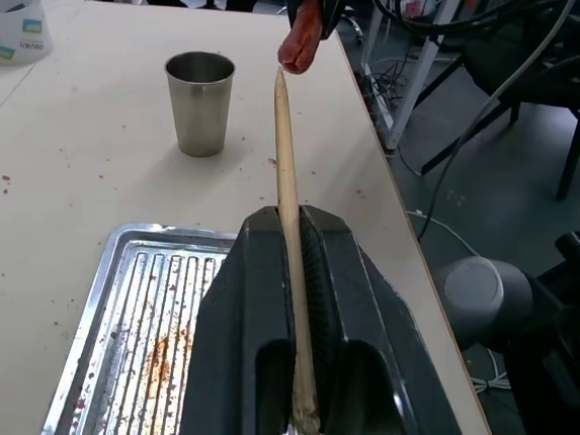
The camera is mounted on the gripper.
Question: I want to know how far the cup at column 199, row 101 is from the camera. Answer in millimetres. Number only.
Answer: 343

Question: How wide must the gripper open to fit around the cup at column 199, row 101? Answer in millimetres. Number only.
Answer: 51

Question: what length is the cup at column 199, row 101
Answer in millimetres. Number only.
Answer: 97

